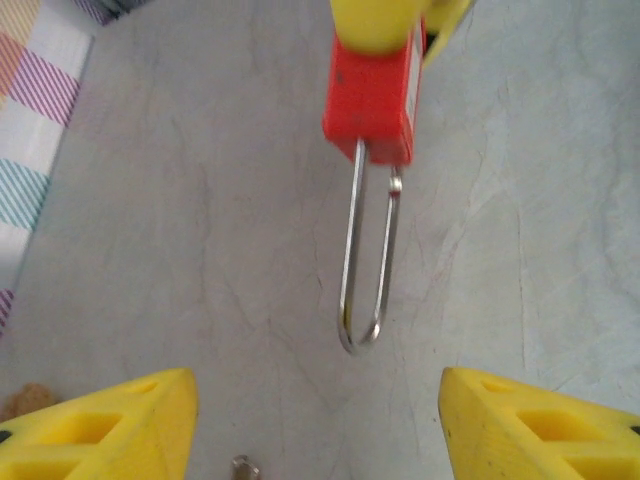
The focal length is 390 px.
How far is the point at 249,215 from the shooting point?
370mm

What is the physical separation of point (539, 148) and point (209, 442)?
33.1 centimetres

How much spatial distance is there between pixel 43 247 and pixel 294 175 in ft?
1.304

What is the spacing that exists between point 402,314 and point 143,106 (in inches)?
17.50

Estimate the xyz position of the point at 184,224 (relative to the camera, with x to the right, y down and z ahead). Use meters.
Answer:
(-0.135, -0.018, 0.409)

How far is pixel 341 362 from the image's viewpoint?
0.932ft

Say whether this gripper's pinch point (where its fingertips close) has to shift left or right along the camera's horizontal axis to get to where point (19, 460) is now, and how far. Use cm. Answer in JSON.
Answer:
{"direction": "left", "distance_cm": 4.4}

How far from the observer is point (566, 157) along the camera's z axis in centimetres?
25.4

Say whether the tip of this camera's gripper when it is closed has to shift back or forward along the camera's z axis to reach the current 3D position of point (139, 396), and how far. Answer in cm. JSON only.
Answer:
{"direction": "back", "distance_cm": 1.8}

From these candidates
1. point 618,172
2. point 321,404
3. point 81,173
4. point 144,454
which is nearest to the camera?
point 144,454

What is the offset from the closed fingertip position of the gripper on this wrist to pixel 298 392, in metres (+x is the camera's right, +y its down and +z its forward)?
(-0.013, 0.078, 0.200)

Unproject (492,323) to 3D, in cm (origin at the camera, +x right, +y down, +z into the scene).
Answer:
(11.2, 5.2, 24.5)

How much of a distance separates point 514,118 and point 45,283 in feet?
1.828

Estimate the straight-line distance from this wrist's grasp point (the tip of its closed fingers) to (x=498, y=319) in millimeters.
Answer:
191

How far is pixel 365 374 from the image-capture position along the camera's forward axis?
0.897 ft

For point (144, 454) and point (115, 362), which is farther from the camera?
point (115, 362)

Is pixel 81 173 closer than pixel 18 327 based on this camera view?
No

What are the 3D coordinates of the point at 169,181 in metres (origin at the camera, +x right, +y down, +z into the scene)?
(-0.164, -0.068, 0.444)

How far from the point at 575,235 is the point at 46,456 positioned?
27.2 cm

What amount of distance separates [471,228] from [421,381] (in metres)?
0.108

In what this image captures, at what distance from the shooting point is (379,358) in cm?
27.2

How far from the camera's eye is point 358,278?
11.74 inches

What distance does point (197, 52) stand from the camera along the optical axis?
0.499 metres

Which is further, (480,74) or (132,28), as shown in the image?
(132,28)

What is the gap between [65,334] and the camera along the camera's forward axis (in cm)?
44.8

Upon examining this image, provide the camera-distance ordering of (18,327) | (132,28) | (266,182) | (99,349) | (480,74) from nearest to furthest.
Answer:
(480,74), (266,182), (99,349), (18,327), (132,28)

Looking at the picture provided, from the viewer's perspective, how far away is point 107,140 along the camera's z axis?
1.764 feet
